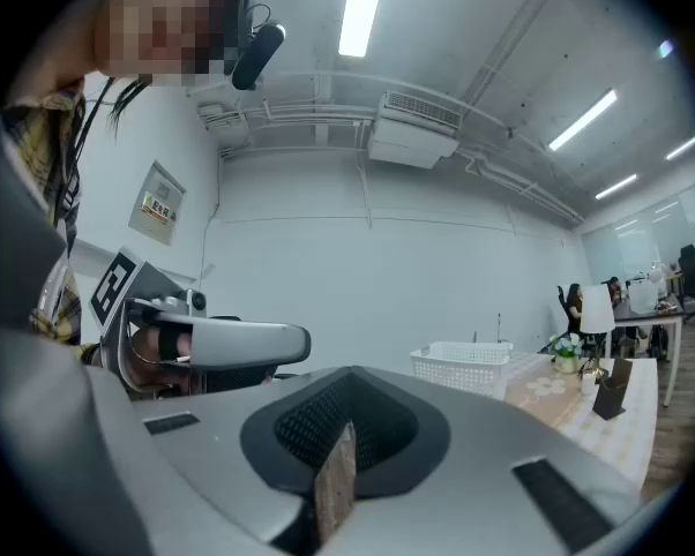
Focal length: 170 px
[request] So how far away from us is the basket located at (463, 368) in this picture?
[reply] 1.5 ft or so.
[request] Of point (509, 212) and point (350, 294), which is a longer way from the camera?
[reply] Point (509, 212) is the farther one.
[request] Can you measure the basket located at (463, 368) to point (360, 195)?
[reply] It comes to 6.2 ft.
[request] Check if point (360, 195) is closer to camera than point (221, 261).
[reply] No.
